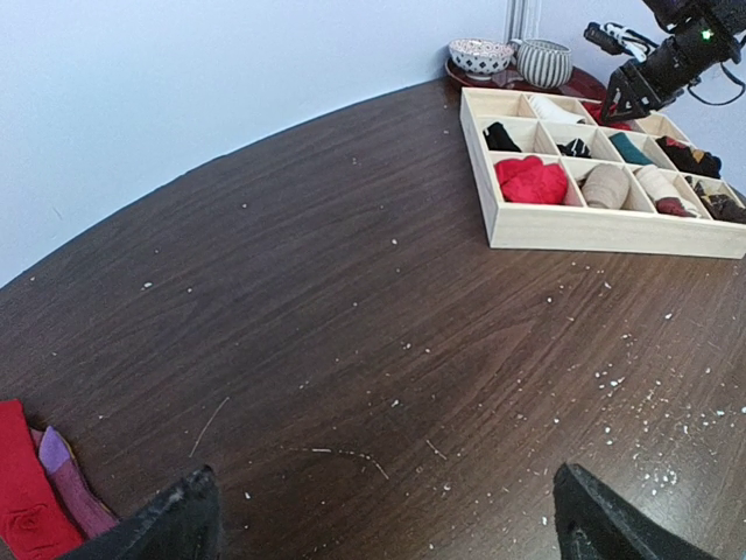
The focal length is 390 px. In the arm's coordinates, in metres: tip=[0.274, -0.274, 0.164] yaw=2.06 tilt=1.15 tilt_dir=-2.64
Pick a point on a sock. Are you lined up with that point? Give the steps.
Sock: pixel (498, 139)
Where the gripper would land, going straight down: (397, 538)
Gap right in the image ≈ 0.124 m
Gap up in the image ≈ 0.382 m
Image right, in the arm's axes = (cos(yaw), sin(yaw)) = (cos(2.06), sin(2.06)) = (-0.470, 0.883)
Image up, in the arm's axes = (-sin(yaw), cos(yaw)) = (-0.883, -0.470)
Move = gap right * image right + gap up * image up = 0.124 * (-0.470, 0.883) + 0.382 * (-0.883, -0.470) = (-0.396, -0.070) m
Target = tip + move = (0.274, -0.274) + (-0.396, -0.070) = (-0.122, -0.344) m
Distance to move = sqrt((-0.396)^2 + (-0.070)^2) = 0.402 m
Lined up (within 0.02 m)? 0.402 >= 0.02, so no
